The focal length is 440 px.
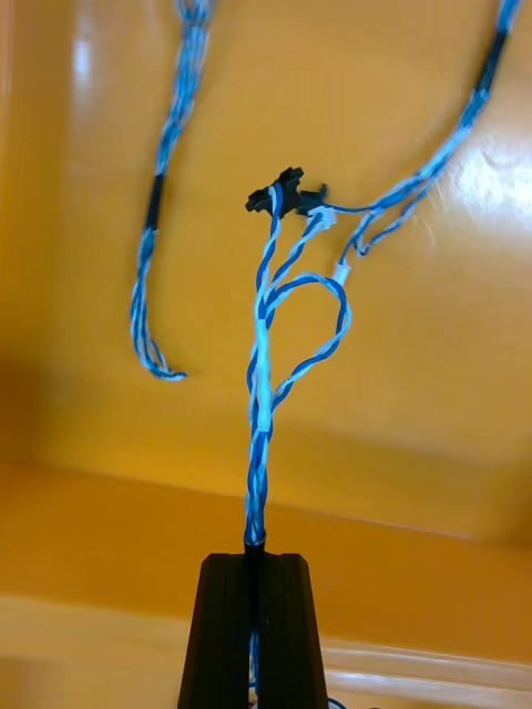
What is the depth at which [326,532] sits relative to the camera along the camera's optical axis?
0.215 m

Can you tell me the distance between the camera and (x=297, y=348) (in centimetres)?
18.7

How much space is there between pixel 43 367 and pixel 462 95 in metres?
0.193

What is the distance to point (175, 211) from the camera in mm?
163

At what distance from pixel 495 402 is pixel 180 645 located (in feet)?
0.557

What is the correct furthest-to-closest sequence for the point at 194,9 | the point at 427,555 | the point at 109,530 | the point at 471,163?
the point at 427,555
the point at 109,530
the point at 471,163
the point at 194,9

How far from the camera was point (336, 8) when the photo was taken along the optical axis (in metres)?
0.142

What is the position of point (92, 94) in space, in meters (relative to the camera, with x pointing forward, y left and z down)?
(0.148, 0.056, -0.089)

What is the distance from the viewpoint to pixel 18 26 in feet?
0.459

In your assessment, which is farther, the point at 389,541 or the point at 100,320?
the point at 389,541

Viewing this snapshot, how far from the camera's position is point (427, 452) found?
21.2 cm

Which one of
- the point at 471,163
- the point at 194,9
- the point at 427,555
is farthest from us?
the point at 427,555

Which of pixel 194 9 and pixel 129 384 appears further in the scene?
pixel 129 384

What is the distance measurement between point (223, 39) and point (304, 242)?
72 mm

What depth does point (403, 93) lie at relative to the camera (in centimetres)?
15.2

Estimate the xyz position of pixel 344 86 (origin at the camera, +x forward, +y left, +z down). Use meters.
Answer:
(0.150, -0.030, -0.093)

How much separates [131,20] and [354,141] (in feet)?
0.275

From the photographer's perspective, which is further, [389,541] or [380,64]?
[389,541]

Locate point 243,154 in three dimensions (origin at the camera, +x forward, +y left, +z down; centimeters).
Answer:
(15.7, 0.5, -7.2)

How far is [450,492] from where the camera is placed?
22.3cm

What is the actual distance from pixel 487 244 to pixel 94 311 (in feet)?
0.525

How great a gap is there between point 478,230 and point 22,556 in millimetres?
216

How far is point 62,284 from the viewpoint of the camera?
17.2 cm
